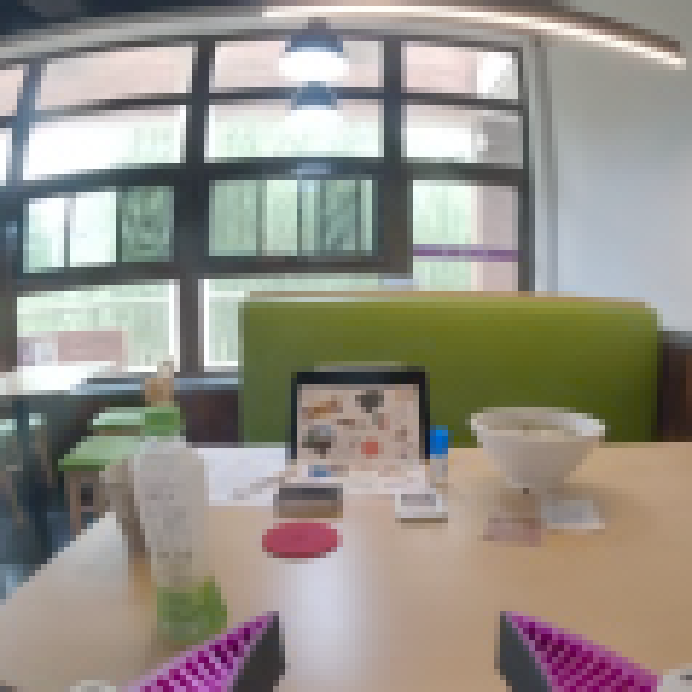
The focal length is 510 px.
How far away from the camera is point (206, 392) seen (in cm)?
306.3

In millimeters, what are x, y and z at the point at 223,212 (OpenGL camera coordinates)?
(-821, 912, -3278)

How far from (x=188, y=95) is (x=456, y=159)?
6.339 feet

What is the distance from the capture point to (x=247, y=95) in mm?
3213

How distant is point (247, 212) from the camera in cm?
329.0

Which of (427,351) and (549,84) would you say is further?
(549,84)

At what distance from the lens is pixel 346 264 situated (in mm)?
3363

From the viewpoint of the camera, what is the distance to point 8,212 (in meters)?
2.980

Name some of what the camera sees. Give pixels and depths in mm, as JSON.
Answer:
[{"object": "pale wooden table", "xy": [613, 590], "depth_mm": 393}, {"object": "small standing sign", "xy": [357, 427], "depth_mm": 882}, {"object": "white bowl", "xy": [537, 456], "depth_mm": 637}, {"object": "green bench", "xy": [450, 357], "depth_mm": 1429}, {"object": "light cup", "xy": [119, 503], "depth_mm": 511}, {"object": "red coaster", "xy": [305, 537], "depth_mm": 553}]

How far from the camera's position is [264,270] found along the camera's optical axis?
3.329 metres

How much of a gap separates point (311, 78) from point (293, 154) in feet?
3.639

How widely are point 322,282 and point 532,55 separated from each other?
224.3 cm

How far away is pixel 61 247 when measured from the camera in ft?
10.347

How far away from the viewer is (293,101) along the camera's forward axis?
2.516 meters

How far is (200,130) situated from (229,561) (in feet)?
10.909

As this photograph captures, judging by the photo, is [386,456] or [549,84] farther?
[549,84]

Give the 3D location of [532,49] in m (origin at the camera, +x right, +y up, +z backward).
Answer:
(1.254, 2.207, -3.035)

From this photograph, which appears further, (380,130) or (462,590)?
(380,130)
